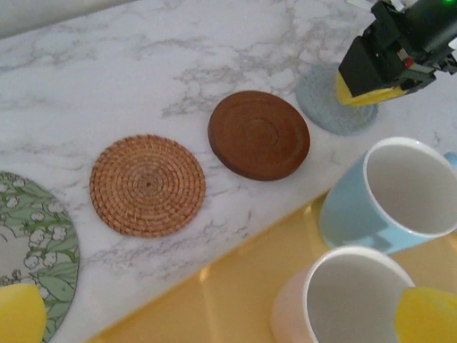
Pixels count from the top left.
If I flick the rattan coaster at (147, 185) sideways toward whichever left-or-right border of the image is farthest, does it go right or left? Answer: Right.
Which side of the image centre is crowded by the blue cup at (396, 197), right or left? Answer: Right.
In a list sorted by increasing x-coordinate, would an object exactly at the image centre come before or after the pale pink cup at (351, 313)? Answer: Before.
